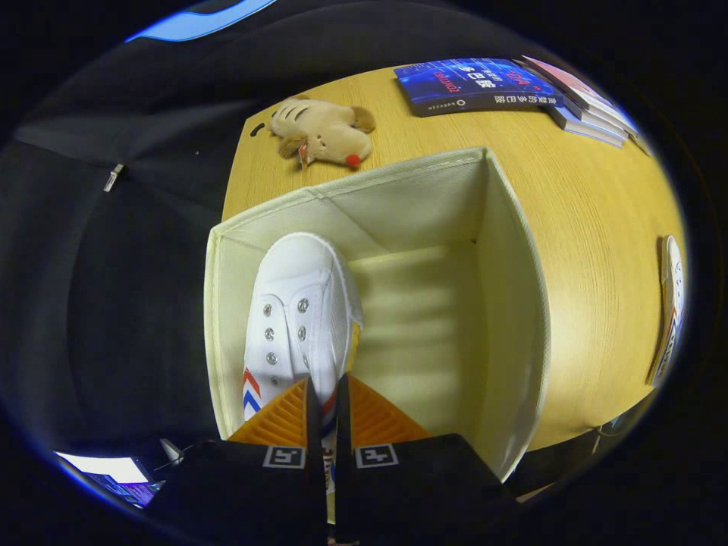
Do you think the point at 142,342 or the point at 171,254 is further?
the point at 171,254

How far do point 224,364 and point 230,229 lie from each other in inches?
5.02

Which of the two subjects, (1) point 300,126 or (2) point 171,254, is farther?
(2) point 171,254

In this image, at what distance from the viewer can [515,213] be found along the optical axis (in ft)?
0.349

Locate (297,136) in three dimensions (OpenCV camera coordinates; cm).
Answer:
(-8.5, -22.0, 28.9)

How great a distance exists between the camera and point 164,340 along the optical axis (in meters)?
0.555

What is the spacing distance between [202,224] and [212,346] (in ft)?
2.525

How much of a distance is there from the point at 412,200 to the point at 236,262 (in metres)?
0.153

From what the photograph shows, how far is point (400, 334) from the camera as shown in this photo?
271 millimetres

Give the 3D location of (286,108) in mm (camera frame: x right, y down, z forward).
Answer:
(-127, -350, 344)

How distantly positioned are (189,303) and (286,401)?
2.499 ft

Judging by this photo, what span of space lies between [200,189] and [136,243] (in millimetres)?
334

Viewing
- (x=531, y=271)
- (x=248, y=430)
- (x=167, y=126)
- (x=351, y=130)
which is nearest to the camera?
(x=248, y=430)

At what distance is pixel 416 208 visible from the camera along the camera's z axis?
0.598ft

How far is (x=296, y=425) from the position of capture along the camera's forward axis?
0.286ft

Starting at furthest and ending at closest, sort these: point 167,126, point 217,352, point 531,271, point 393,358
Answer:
1. point 167,126
2. point 393,358
3. point 217,352
4. point 531,271

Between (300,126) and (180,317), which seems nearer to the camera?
(300,126)

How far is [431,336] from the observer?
25.7cm

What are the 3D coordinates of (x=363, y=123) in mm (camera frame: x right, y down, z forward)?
(9, -268, 325)

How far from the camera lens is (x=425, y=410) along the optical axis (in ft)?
0.782

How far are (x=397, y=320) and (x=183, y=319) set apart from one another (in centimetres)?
71.3

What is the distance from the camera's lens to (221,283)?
0.177 meters

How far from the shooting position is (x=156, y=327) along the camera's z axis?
0.541 metres
